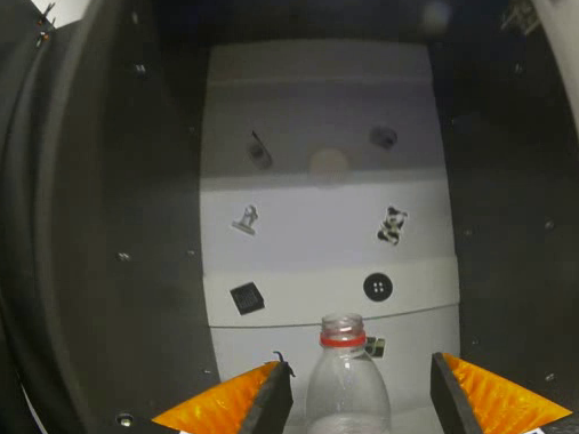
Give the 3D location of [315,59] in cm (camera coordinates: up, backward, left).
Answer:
(26.1, -48.9, -3.1)

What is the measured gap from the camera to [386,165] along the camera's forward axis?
0.487 m

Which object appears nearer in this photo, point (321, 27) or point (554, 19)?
point (554, 19)

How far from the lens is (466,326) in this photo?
0.433 meters

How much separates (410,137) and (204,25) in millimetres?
341

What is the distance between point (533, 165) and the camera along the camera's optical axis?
0.267m

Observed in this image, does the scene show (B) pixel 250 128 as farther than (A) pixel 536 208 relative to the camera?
Yes

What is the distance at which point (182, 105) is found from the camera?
0.392 m

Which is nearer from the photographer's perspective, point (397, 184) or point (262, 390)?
point (262, 390)

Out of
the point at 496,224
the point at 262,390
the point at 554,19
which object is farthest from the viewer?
the point at 496,224

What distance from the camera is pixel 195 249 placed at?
1.441 ft

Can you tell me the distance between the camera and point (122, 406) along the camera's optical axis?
0.189 m

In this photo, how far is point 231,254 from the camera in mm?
470

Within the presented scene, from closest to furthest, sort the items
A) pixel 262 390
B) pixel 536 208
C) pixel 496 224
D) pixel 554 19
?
1. pixel 262 390
2. pixel 554 19
3. pixel 536 208
4. pixel 496 224

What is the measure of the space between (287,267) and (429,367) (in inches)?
10.43

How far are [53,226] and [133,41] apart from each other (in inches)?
7.02

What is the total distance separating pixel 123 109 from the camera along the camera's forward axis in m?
0.241

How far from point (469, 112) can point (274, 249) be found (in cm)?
31.6

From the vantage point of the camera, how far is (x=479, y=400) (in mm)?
102

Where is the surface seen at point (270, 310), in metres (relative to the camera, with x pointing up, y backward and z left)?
(-0.139, -0.465, 0.029)

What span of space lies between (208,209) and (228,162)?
7.6 centimetres

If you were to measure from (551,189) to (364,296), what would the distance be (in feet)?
0.965

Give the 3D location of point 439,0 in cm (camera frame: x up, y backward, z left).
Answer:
(28.8, -32.7, -16.4)
